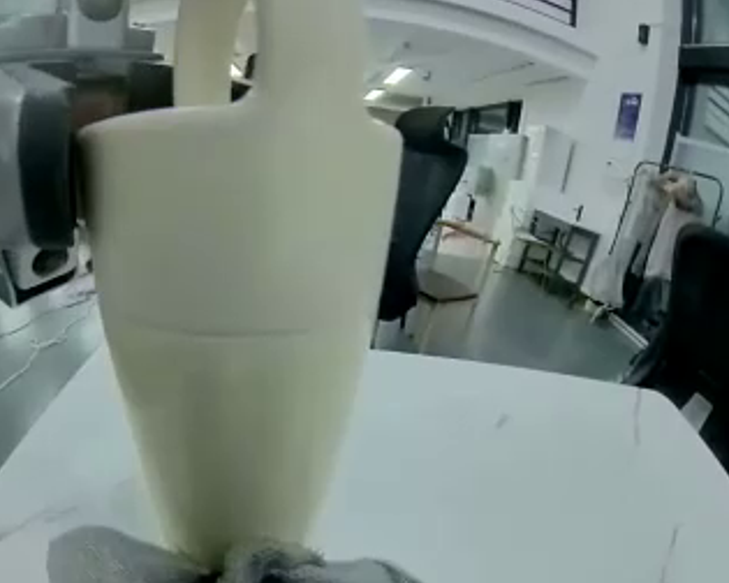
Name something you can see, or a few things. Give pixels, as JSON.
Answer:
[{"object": "grey mesh cloth", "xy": [121, 563]}]

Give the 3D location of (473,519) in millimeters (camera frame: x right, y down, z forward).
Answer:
(81, 140, 203)

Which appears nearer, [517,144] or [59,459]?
[59,459]

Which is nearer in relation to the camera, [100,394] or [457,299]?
[100,394]

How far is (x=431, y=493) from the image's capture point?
21.7 centimetres

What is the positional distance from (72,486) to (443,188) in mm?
1310

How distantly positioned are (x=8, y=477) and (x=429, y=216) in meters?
1.321

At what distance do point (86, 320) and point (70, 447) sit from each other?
6.874 feet

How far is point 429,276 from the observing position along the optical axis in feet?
6.107

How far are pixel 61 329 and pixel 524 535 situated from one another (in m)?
2.278

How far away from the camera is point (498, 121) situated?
558.4 cm

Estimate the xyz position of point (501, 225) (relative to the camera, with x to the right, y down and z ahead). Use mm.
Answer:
(1624, -816, 4470)

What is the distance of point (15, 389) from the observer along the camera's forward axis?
3.369 feet

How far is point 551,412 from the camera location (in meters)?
0.331

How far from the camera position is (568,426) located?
1.040 ft

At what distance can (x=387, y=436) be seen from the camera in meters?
0.258

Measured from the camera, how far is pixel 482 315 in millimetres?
2826
